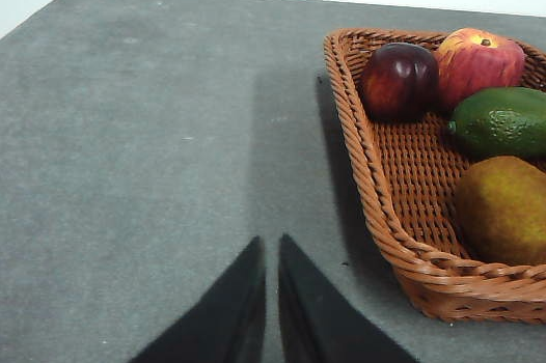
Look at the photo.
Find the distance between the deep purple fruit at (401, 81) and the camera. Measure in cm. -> 36.5 centimeters.
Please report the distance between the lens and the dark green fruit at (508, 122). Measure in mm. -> 328 millimeters.
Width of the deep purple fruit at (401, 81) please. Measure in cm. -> 6.1 centimeters.
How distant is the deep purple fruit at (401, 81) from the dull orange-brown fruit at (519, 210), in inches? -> 5.8 inches.
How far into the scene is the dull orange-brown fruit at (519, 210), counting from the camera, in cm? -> 24.6 centimeters.
